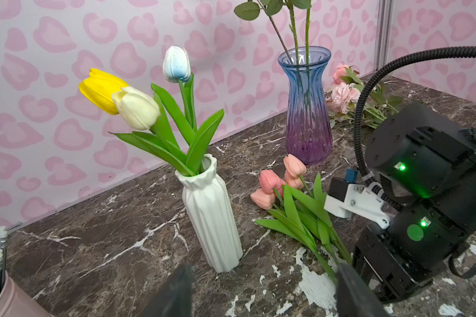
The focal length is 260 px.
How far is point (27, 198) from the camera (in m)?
0.570
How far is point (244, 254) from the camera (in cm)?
42.6
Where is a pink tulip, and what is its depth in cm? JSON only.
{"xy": [264, 200], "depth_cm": 48.1}
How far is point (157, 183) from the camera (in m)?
0.598
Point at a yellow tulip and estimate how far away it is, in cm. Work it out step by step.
Position in the image: (99, 86)
Edges: (95, 104), (111, 74)
Span in the image = √((111 - 95)² + (104 - 74)²) = 34 px
True span ≈ 3.1 cm
Depth = focal length × true span / span in the image = 260 × 3.1 / 34 = 23.7 cm
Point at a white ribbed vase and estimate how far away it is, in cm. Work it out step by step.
Position in the image: (206, 200)
Edges: (191, 221), (231, 208)
Span in the image = √((231 - 191)² + (221 - 208)²) = 42 px
True span ≈ 5.5 cm
Depth = focal length × true span / span in the image = 260 × 5.5 / 42 = 34.0 cm
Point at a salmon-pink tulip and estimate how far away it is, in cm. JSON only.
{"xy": [295, 166], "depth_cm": 48.2}
